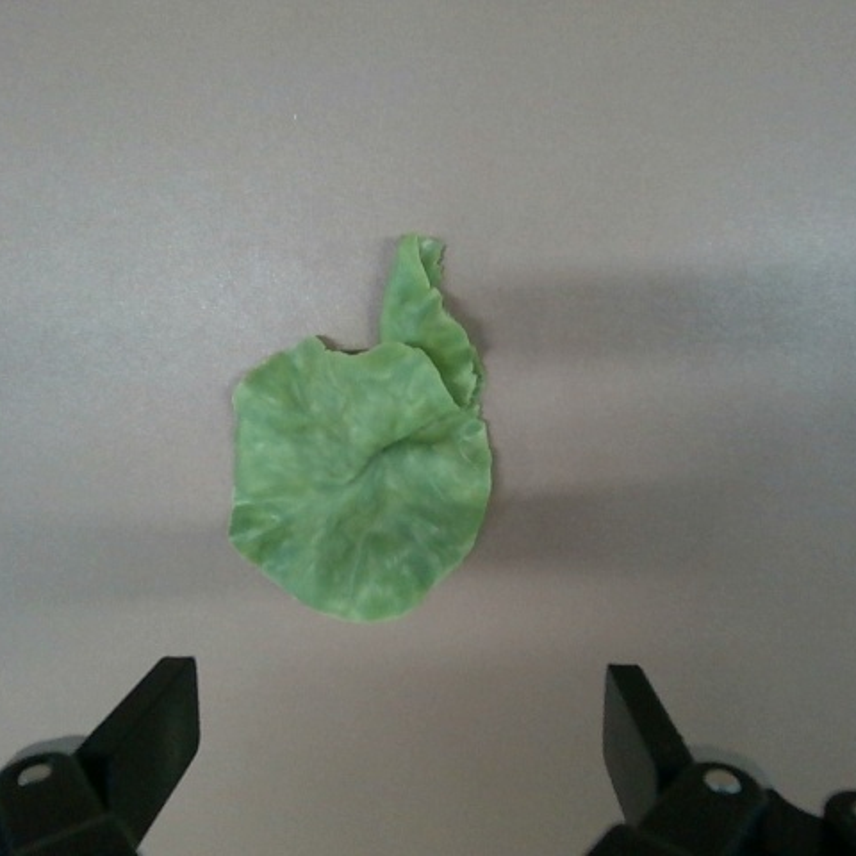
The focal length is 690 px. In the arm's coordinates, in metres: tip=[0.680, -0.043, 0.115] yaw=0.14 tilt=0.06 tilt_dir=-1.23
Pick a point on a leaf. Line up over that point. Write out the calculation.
Leaf: pixel (366, 493)
Going straight down, the gripper lands at: (417, 548)
Error right in the image ≈ -0.019 m
Error up in the image ≈ 0.024 m
Image right, in the arm's axes = (cos(yaw), sin(yaw)) = (cos(0.14), sin(0.14)) = (0.990, 0.140)
Image up, in the arm's axes = (-sin(yaw), cos(yaw)) = (-0.140, 0.990)
Move = error right · image right + error up · image up = -0.019 · (0.990, 0.140) + 0.024 · (-0.140, 0.990) = (-0.022, 0.021) m
New position = tip + move = (0.680, -0.043) + (-0.022, 0.021) = (0.658, -0.022) m
Length of the move = √((-0.022)² + 0.021²) = 0.030 m
Already lined up (within 0.02 m)? 0.030 ≥ 0.02, so no
